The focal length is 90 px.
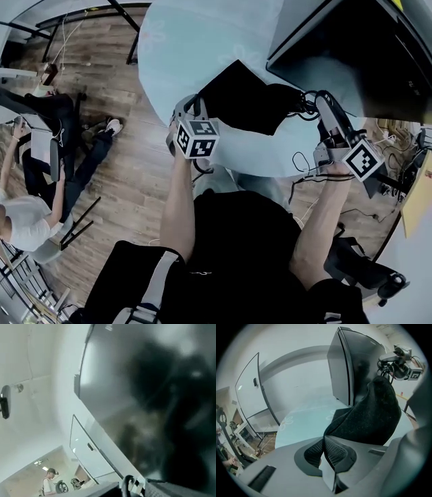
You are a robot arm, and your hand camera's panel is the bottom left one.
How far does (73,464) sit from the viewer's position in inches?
126.36

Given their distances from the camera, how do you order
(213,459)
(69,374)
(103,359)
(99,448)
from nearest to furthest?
1. (213,459)
2. (103,359)
3. (99,448)
4. (69,374)

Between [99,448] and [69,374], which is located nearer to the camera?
[99,448]

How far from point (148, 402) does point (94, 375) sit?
0.361 ft

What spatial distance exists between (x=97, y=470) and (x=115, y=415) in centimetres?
154.6

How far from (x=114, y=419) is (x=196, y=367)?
0.145 meters

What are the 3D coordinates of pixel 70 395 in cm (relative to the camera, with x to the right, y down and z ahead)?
(-58.9, -24.0, 153.5)

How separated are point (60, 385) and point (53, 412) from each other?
1.327 meters

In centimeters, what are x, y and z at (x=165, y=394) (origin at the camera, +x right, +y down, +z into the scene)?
(6.2, -2.0, 9.4)

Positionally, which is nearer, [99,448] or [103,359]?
[103,359]

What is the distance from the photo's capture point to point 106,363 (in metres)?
0.146

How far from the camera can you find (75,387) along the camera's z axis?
248 millimetres

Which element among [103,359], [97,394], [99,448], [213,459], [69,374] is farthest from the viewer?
[69,374]

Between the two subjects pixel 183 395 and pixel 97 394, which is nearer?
pixel 183 395

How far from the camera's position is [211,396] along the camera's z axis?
0.057m

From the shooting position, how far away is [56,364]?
5.483 feet

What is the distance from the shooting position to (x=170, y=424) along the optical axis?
0.096 meters

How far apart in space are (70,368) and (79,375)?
127.9cm

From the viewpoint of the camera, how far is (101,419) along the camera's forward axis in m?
0.213

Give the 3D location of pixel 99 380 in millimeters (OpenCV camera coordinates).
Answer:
(-16, -52, 171)

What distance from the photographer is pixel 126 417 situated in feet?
0.498

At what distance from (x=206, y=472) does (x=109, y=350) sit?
0.714 feet

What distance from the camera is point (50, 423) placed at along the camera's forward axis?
3012 millimetres
